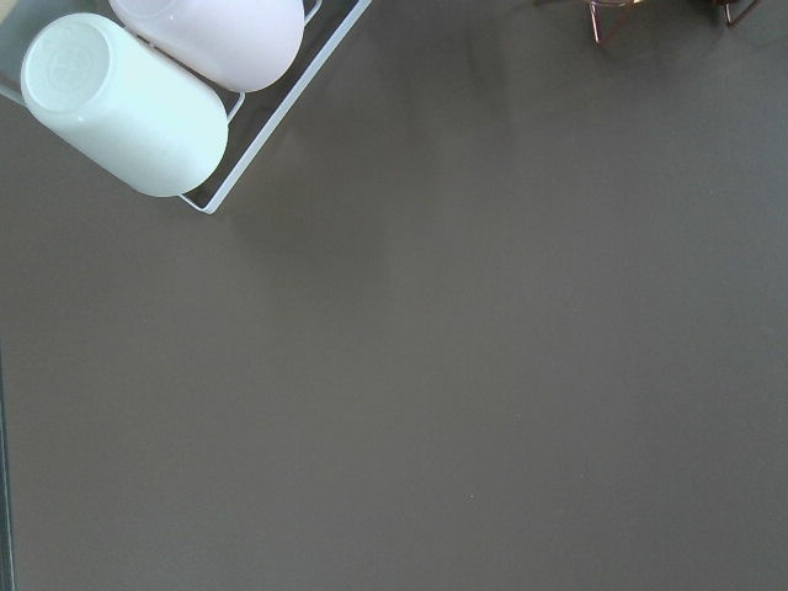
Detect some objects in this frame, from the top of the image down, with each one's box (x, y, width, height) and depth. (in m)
white cup: [110, 0, 194, 91]; 0.281 m
white dish rack: [0, 0, 372, 214]; 0.400 m
white cup: [21, 14, 207, 183]; 0.266 m

